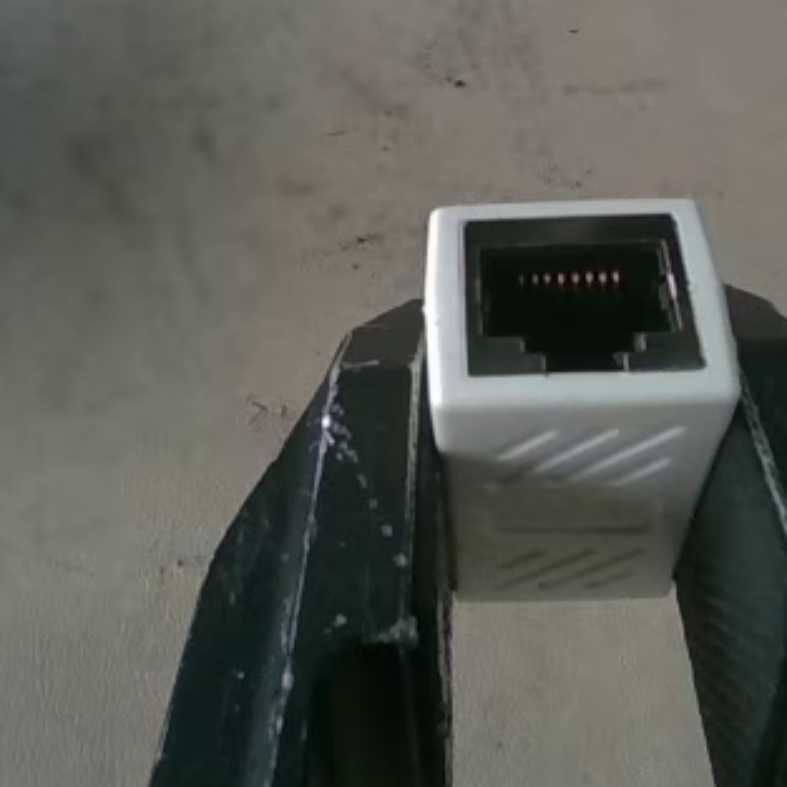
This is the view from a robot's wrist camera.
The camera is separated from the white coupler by 70 millimetres.
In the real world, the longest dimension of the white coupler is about 35 millimetres.
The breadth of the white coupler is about 21 millimetres.
